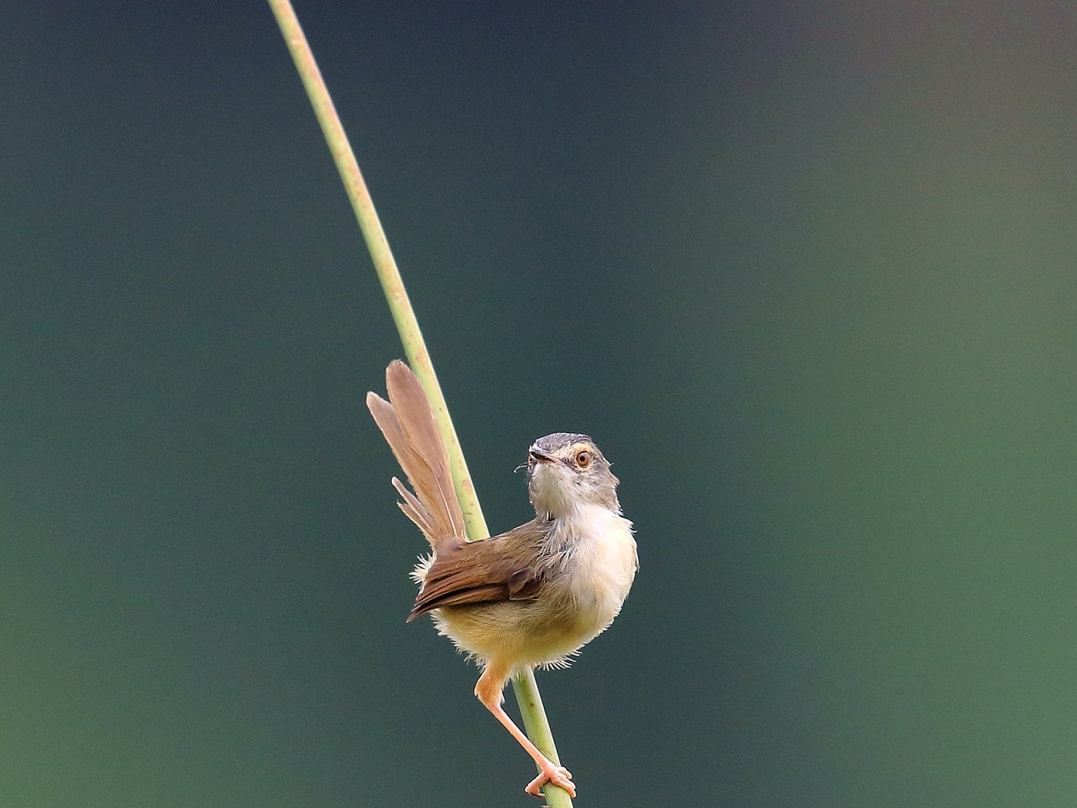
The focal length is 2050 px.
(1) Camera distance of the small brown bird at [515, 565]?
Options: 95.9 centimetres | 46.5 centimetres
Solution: 46.5 centimetres
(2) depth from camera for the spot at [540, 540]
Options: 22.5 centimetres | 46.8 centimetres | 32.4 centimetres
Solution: 46.8 centimetres
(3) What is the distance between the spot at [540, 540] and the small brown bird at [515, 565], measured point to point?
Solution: 0.8 centimetres.
